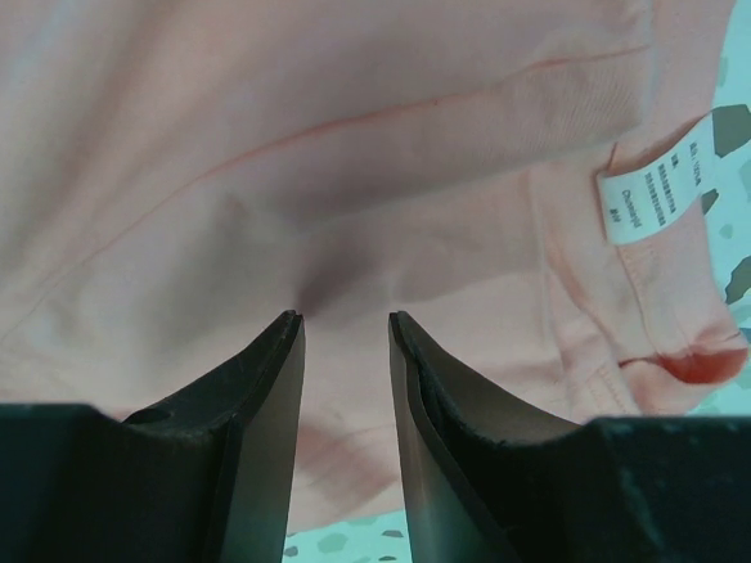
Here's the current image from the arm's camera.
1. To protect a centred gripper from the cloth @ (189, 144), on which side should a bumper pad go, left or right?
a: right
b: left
b
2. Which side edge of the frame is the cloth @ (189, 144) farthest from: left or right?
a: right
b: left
a
